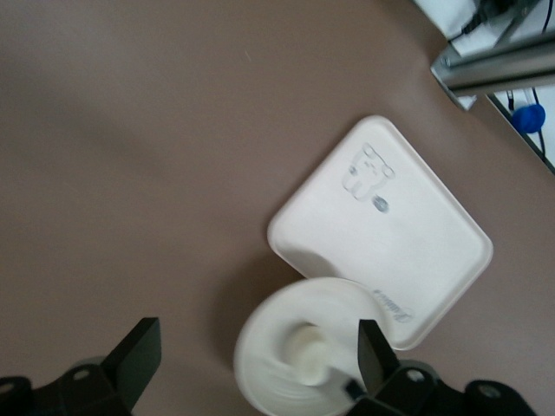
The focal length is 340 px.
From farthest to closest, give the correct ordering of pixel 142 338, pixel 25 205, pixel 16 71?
1. pixel 25 205
2. pixel 16 71
3. pixel 142 338

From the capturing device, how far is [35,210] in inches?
13.74

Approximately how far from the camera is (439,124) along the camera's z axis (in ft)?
1.485

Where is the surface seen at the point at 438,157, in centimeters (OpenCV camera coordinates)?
(21.9, -7.6, 46.3)

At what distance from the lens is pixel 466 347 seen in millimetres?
556

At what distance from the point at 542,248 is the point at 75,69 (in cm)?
70.7

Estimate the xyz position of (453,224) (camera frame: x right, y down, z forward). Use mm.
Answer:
(255, 18, 493)

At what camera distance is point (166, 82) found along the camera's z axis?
355mm

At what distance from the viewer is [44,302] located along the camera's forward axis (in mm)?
371

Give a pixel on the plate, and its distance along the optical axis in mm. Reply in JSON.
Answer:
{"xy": [270, 364], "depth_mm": 454}

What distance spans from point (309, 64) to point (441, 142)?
0.215 m

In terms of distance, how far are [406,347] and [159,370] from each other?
1.186ft

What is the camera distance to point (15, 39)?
0.314 m

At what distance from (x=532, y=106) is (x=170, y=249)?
530 millimetres

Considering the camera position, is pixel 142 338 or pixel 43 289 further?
pixel 43 289

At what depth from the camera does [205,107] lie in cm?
37.0

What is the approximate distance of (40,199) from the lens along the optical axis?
0.348 meters
